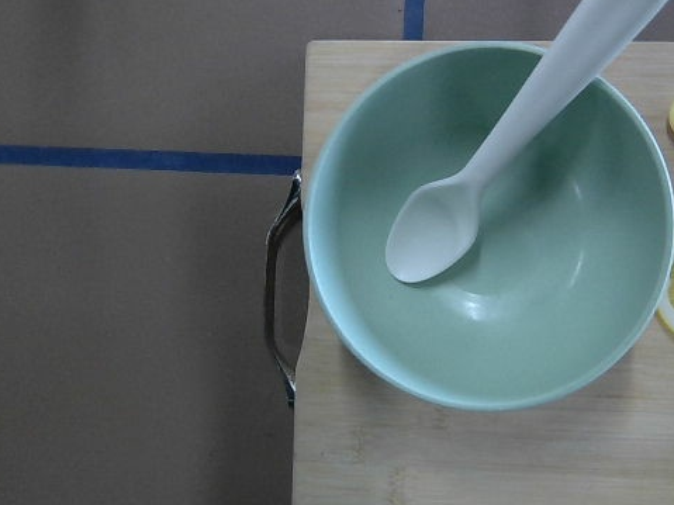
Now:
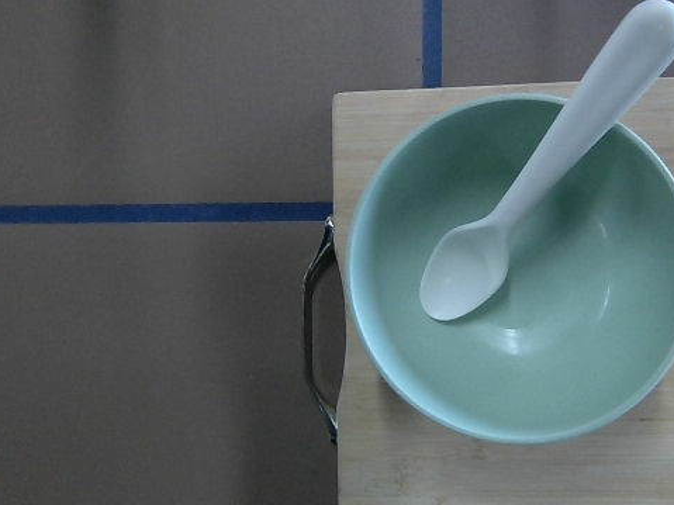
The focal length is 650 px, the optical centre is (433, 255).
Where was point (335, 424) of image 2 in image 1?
[293, 386]
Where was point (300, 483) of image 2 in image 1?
[255, 446]
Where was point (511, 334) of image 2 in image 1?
[478, 300]
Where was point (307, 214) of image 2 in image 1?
[278, 168]
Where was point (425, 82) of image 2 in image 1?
[406, 35]
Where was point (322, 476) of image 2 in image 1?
[279, 439]
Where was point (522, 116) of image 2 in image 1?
[500, 67]
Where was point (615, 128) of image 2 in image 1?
[596, 83]
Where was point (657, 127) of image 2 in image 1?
[644, 93]
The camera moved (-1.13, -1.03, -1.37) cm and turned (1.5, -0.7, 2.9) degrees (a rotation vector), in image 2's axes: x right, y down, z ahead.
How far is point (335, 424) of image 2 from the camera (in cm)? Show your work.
Same point in image 1: (293, 386)
Lens distortion: small
Corrected for the turn = (293, 386) rotated by (-1.5, 0.7, -2.9) degrees = (308, 410)
Parallax in x = 308 - 335 = -27 px
Pixels from centre = 308 - 433 = -125 px
Depth = (focal length · move right - pixels from centre · move ahead) / parallax = (650 · (-1.13) - (-125) · (-1.37)) / (-27) = (-734.5 - 171.25) / (-27) = -905.75 / (-27) = 33.5 cm
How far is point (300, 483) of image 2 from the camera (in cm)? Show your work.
Same point in image 1: (255, 446)
Lens distortion: small
Corrected for the turn = (255, 446) rotated by (-1.5, 0.7, -2.9) degrees = (272, 473)
Parallax in x = 272 - 300 = -28 px
Pixels from centre = 272 - 433 = -161 px
Depth = (focal length · move right - pixels from centre · move ahead) / parallax = (650 · (-1.13) - (-161) · (-1.37)) / (-28) = (-734.5 - 220.57) / (-28) = -955.07 / (-28) = 34.1 cm
